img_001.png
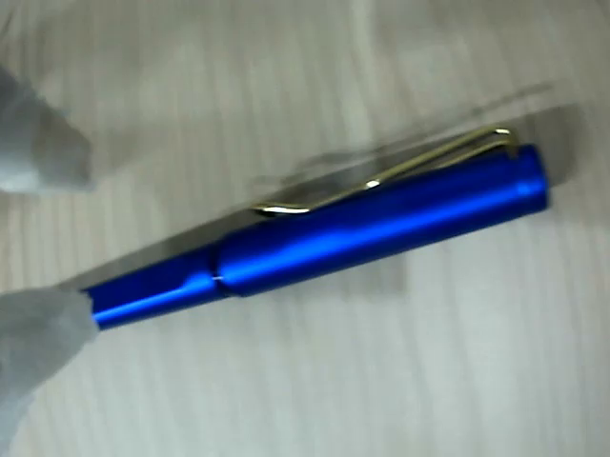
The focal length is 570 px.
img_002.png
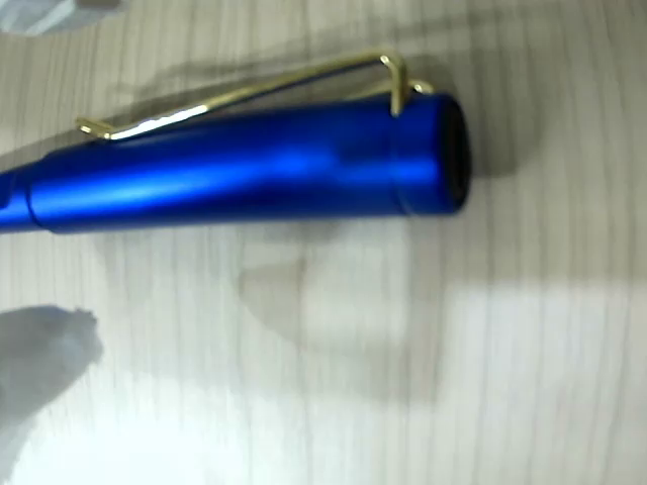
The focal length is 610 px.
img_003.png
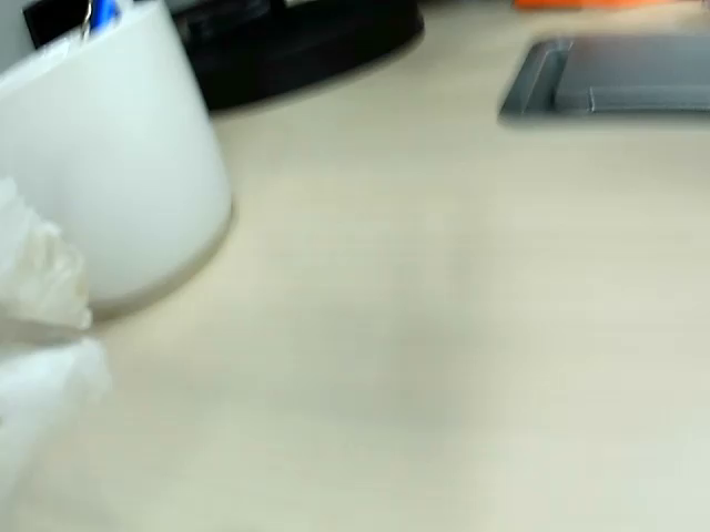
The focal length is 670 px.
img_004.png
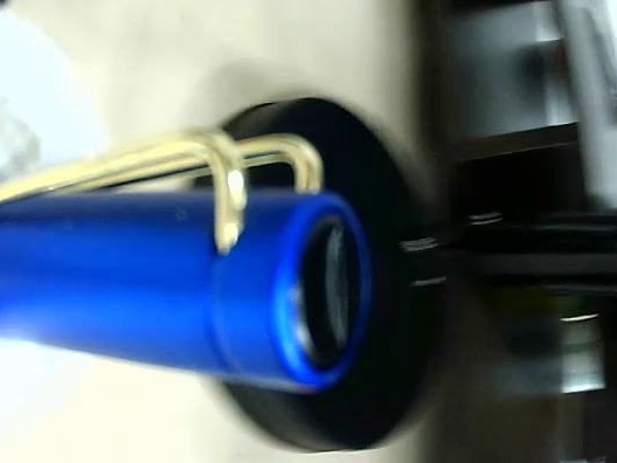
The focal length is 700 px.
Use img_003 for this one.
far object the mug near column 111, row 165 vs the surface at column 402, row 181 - The surface at column 402, row 181
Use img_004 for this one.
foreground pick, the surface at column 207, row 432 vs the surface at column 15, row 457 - The surface at column 15, row 457
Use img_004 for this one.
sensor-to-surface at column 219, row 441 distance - 0.240 m
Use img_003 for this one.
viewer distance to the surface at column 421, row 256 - 0.159 m
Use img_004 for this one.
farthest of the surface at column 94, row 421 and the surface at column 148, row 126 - The surface at column 148, row 126
